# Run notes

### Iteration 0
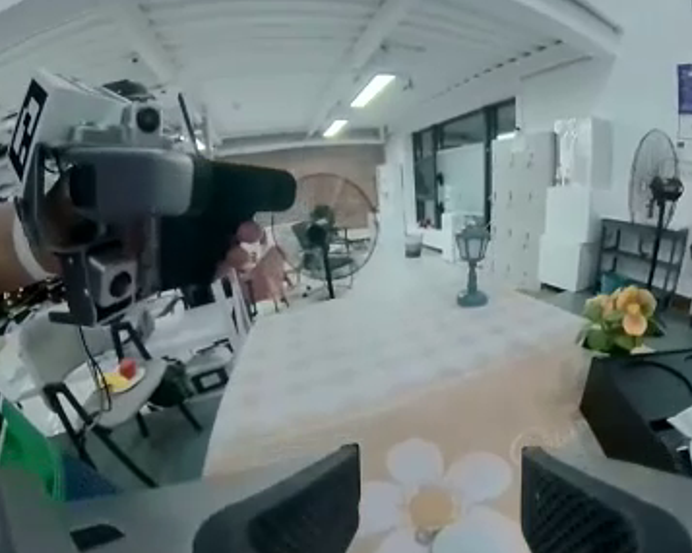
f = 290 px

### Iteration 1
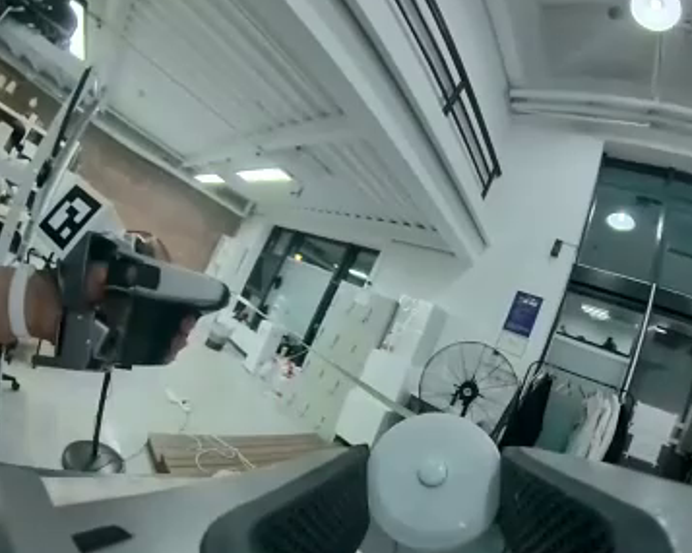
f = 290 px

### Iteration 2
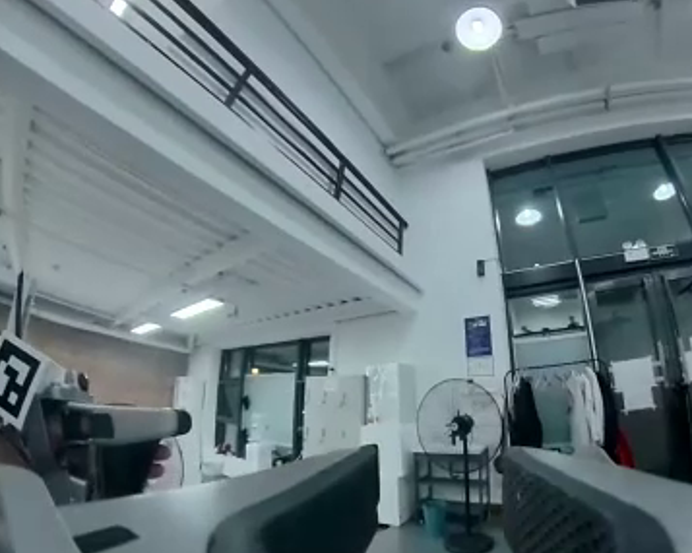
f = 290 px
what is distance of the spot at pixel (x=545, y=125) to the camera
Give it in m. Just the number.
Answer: 3.40
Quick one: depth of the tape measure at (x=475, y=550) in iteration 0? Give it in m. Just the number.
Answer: 0.17
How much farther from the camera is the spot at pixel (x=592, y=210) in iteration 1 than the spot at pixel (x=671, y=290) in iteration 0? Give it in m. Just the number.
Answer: 1.28
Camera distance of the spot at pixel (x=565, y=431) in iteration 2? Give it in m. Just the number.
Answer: 2.26
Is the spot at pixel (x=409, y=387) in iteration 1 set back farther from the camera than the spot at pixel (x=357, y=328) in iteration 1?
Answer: No
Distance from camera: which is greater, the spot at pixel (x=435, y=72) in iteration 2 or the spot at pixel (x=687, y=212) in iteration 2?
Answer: spot at pixel (x=435, y=72) in iteration 2
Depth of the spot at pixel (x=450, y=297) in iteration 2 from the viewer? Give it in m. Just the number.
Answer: 3.42
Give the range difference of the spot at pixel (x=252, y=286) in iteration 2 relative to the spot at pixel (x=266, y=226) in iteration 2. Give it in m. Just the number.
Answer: 1.83
